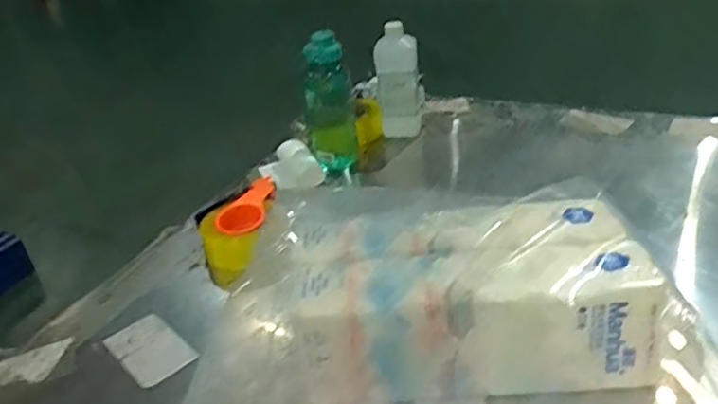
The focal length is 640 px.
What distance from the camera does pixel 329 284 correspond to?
68.9cm

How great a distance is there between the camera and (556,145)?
121.0 cm

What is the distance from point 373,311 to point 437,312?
0.07 metres

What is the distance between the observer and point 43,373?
2.631 ft

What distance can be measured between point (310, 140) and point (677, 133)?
0.70 m

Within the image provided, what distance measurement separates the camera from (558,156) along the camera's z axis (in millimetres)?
1169

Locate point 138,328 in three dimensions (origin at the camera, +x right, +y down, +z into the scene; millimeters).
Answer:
(-292, 168, 846)

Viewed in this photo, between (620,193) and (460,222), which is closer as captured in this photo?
(460,222)

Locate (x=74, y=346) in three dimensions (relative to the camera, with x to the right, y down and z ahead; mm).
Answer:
(-380, 193, 850)

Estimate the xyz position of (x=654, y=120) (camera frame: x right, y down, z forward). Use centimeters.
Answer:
(57.5, -15.8, 124.3)

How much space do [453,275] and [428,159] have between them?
2.247ft

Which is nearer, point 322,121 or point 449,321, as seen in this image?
point 449,321

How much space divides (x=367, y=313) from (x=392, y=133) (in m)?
0.66

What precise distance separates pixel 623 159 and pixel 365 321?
692 mm

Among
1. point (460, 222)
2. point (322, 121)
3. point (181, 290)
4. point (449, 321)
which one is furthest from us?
point (322, 121)

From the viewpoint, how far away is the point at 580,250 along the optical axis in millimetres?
701

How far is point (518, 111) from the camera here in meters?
1.33

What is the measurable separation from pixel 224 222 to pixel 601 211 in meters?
0.55

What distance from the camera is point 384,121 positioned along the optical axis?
1248mm

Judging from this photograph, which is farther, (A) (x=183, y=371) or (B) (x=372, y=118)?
(B) (x=372, y=118)

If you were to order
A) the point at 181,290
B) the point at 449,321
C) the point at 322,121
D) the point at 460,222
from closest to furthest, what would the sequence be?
the point at 449,321, the point at 460,222, the point at 181,290, the point at 322,121

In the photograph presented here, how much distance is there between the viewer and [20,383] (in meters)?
0.78

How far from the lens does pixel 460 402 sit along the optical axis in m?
0.71
